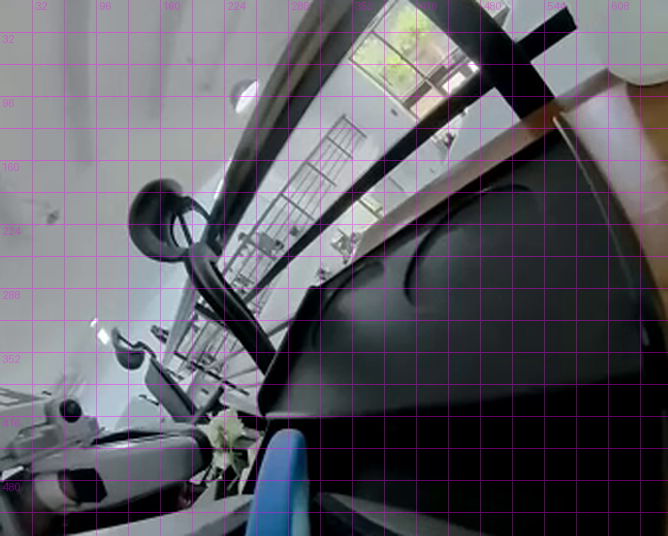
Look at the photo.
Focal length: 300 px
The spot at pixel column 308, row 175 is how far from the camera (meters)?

Maybe 6.70 m.

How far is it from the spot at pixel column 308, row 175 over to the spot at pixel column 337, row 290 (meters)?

Around 6.79 m, point to point.

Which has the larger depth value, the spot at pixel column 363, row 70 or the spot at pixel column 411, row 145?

Farther: the spot at pixel column 363, row 70

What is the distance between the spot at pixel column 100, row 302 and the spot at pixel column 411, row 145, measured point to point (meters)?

That's roughly 4.74 m.

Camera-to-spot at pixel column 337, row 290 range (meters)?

It's roughly 0.26 m from the lens.

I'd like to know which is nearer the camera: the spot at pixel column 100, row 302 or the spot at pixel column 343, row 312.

The spot at pixel column 343, row 312 is in front.

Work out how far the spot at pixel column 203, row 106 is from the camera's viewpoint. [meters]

The depth is 5.20 m.

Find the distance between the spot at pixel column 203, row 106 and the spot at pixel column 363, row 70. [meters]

~3.58 m

